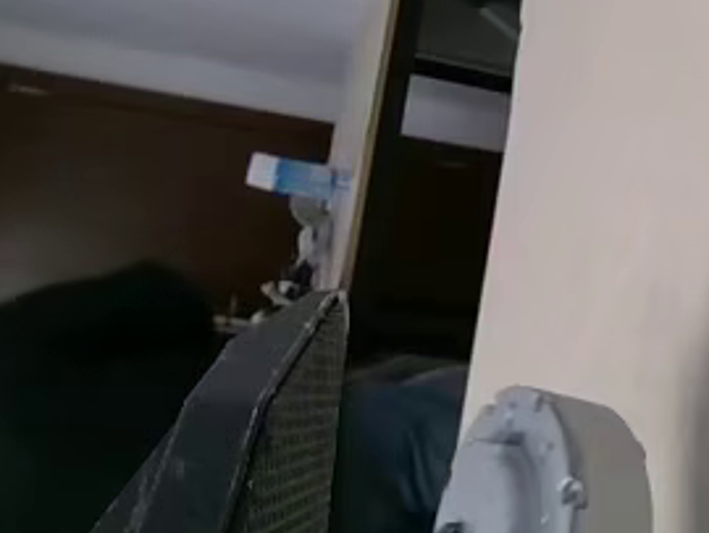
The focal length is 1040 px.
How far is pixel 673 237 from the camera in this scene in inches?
14.40

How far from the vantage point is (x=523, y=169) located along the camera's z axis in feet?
2.029

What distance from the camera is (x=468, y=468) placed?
0.296 meters

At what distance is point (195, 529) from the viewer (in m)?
0.072

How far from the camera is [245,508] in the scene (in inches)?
2.94

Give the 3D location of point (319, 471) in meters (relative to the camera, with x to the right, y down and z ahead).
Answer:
(-0.003, 0.018, 0.095)

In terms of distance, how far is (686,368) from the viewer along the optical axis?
0.338 meters

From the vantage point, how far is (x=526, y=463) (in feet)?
0.888

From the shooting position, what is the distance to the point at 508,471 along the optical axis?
271mm

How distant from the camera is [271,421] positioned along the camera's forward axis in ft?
0.268
